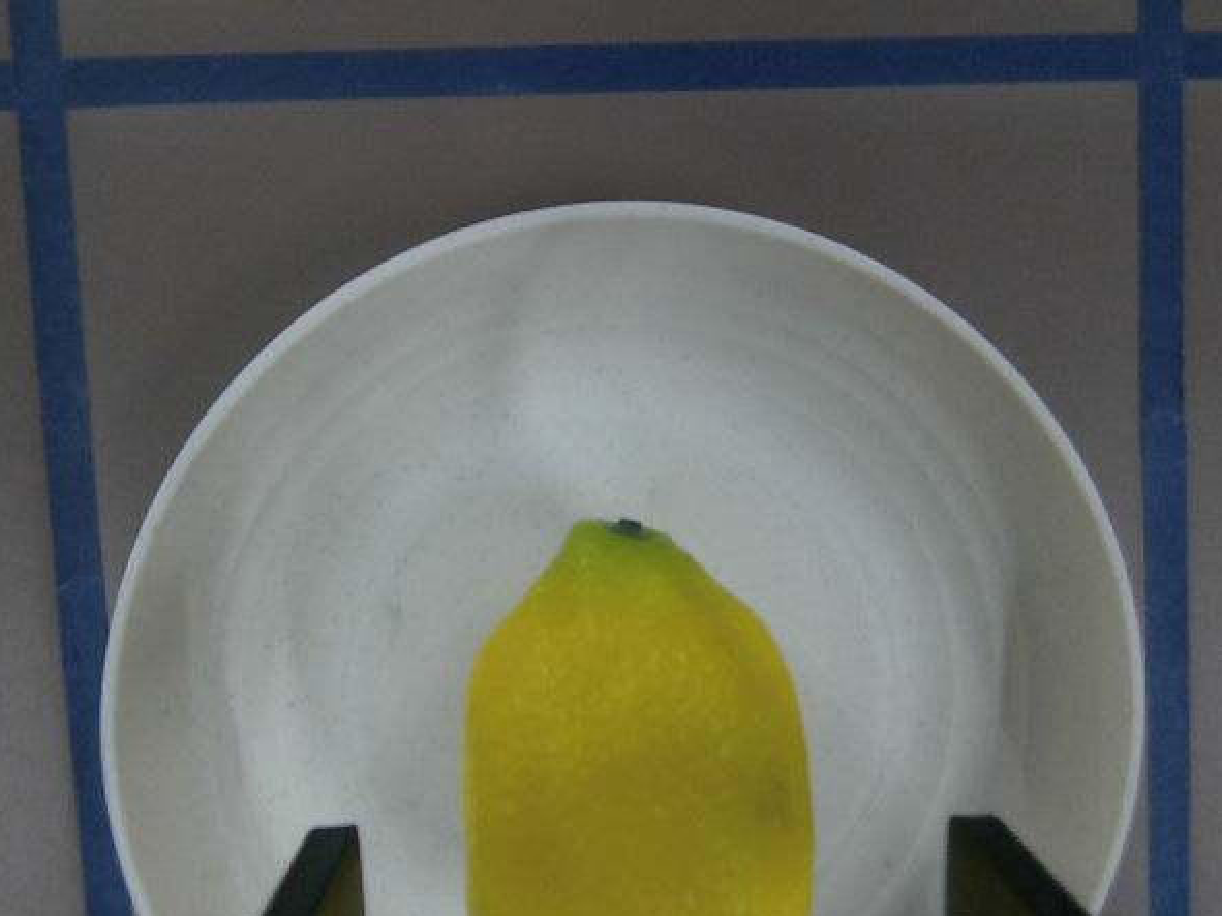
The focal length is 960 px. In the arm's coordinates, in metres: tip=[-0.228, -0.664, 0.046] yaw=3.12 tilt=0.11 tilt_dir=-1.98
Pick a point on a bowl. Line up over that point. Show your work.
Bowl: pixel (708, 373)
Going straight down, the gripper lands at: (647, 842)
Offset right in the image ≈ 0.018 m
Offset up in the image ≈ 0.081 m
Image right, in the arm's axes = (cos(yaw), sin(yaw)) = (cos(3.12), sin(3.12)) = (-1.000, 0.022)
Image up, in the arm's axes = (-sin(yaw), cos(yaw)) = (-0.022, -1.000)
Move = offset right × image right + offset up × image up = 0.018 × (-1.000, 0.022) + 0.081 × (-0.022, -1.000) = (-0.020, -0.081) m
Target = tip + move = (-0.228, -0.664) + (-0.020, -0.081) = (-0.248, -0.745) m
Length of the move = √((-0.020)² + (-0.081)²) = 0.083 m
Lined up to begin with (within 0.02 m)? 0.083 ≥ 0.02, so no
